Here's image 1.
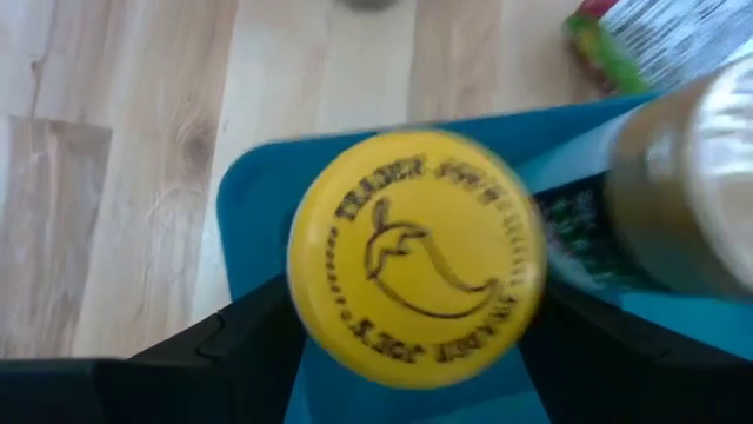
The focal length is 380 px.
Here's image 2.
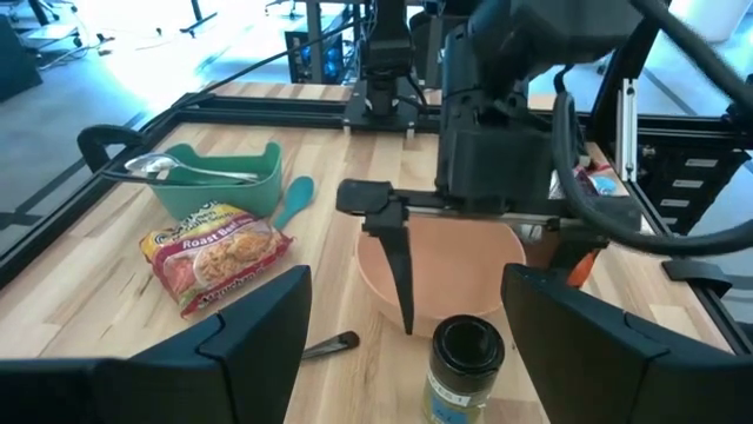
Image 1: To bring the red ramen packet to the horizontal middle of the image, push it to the left.
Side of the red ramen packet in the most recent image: left.
